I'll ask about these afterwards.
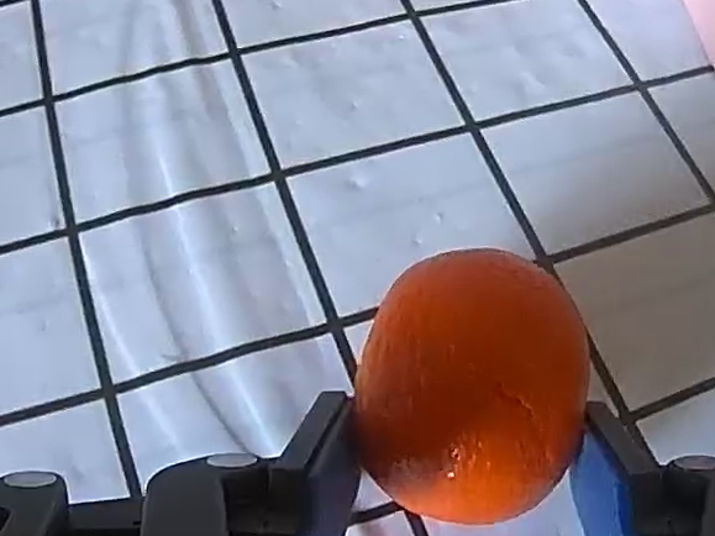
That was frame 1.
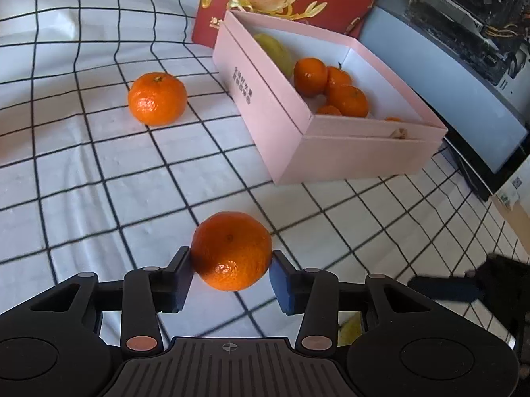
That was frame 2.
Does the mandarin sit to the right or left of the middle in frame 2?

Left

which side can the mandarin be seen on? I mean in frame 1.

Right

